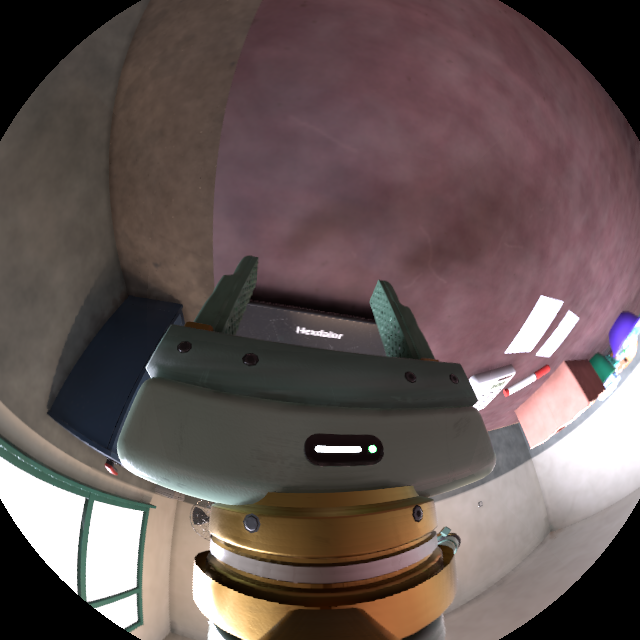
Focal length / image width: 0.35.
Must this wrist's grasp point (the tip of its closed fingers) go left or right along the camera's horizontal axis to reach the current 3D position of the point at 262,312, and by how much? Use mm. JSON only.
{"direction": "left", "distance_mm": 45}

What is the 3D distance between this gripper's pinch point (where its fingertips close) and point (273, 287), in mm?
50

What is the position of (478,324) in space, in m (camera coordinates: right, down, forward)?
(0.188, 0.005, 0.216)

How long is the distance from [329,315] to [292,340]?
0.140 feet

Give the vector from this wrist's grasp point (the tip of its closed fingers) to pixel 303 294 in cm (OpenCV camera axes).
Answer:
(-1.2, 0.6, 3.8)

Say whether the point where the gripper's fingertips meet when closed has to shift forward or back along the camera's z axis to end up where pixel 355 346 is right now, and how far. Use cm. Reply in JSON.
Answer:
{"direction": "forward", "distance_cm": 5.5}

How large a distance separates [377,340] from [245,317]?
12.0 centimetres

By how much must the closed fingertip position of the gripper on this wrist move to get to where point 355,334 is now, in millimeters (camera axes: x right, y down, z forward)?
(33, 41, 45)

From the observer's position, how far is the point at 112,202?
59.0 centimetres

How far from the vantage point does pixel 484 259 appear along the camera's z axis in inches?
6.42

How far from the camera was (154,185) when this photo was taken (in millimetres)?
597

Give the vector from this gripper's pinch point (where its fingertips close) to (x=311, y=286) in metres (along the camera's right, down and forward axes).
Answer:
(-0.005, 0.000, 0.033)

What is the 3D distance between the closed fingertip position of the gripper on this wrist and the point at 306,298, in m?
0.043

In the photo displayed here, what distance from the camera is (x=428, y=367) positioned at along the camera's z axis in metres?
0.072

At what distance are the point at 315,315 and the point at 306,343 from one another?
0.034 meters

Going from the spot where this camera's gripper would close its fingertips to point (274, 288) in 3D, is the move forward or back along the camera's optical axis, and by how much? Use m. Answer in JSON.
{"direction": "forward", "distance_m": 0.033}

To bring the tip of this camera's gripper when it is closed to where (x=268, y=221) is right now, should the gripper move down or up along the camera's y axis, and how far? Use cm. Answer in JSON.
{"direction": "up", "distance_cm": 4.4}

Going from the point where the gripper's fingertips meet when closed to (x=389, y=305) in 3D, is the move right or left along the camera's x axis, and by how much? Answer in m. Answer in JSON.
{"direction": "right", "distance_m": 0.043}

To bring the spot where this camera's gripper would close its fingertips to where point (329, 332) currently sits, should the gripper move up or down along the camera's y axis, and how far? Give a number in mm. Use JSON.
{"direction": "down", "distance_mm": 39}

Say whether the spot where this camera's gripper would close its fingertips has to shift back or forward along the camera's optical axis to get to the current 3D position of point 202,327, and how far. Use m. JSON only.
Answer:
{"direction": "back", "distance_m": 0.075}
